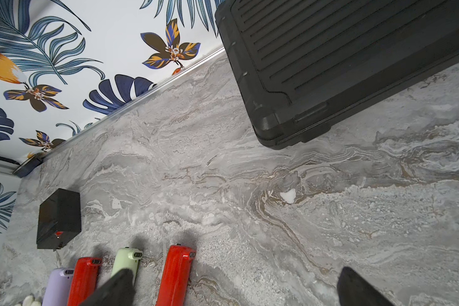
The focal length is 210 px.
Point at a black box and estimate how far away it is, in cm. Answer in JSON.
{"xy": [58, 226], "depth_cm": 42.6}
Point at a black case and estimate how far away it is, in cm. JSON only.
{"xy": [324, 50], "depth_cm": 24.6}
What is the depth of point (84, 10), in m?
0.383
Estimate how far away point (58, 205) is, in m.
0.450
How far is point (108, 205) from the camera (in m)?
0.448
